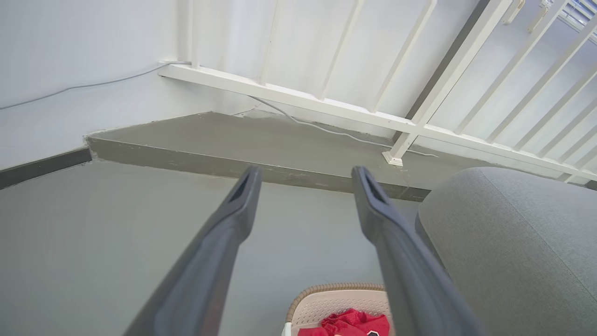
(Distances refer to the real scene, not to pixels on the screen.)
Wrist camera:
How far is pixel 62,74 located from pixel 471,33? 105.6cm.
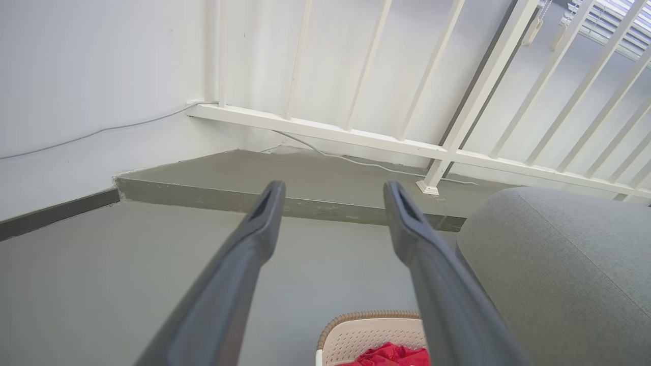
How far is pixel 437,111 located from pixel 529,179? 57.3cm.
